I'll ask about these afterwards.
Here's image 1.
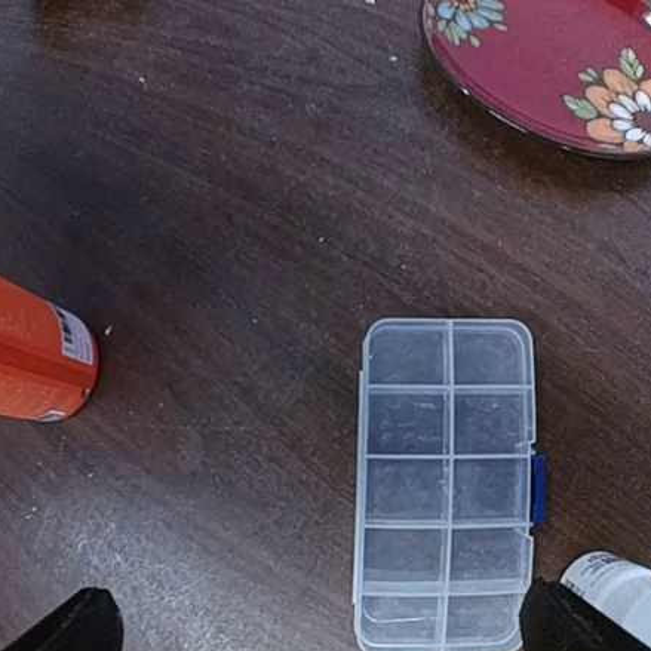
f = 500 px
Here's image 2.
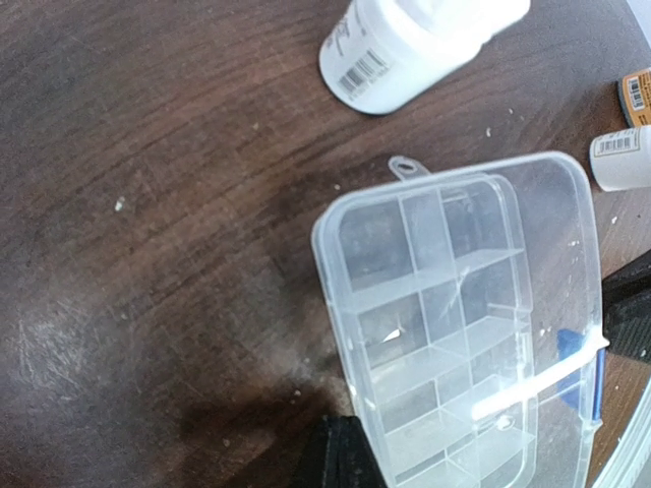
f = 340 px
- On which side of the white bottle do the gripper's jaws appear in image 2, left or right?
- left
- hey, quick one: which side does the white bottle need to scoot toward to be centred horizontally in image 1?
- left
